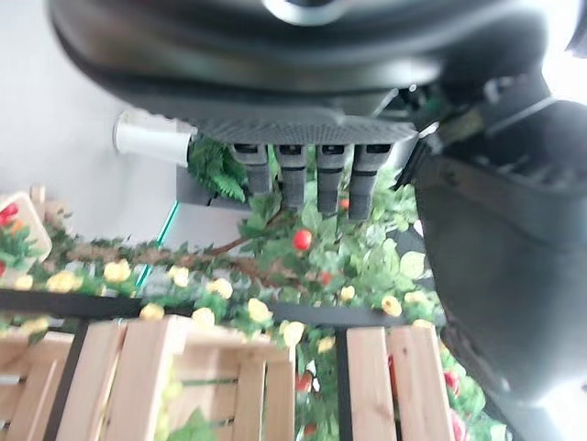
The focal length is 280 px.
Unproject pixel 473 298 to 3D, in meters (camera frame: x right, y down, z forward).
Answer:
(0.056, 0.023, 0.094)

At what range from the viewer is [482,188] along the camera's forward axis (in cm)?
7.5

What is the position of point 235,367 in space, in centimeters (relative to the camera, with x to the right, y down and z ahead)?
(-16.1, 30.9, 63.2)

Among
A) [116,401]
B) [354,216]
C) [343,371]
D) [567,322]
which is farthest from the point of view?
[343,371]

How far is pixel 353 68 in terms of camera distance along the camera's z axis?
5.0 centimetres

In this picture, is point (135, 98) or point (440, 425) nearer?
point (135, 98)

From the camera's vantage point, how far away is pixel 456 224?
3.45 inches

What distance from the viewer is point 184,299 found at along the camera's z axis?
1.301 ft

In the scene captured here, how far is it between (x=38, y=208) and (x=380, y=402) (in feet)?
4.888

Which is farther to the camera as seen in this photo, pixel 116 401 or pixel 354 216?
pixel 116 401

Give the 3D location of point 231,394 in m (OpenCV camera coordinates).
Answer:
(-0.163, 0.356, 0.609)

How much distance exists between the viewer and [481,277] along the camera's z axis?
0.088 metres

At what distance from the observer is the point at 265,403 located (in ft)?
2.078

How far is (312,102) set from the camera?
0.060 metres

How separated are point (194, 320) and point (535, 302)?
369 millimetres

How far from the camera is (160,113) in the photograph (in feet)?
0.196

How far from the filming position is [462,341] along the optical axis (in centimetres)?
10.5

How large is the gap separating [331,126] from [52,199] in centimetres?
166.4

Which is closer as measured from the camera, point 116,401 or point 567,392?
point 567,392

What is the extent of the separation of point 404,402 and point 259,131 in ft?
1.509

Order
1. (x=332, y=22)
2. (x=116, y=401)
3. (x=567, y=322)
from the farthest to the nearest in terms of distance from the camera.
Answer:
(x=116, y=401) > (x=567, y=322) > (x=332, y=22)

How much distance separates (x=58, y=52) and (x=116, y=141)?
70.4 cm

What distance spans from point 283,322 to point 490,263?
0.381m
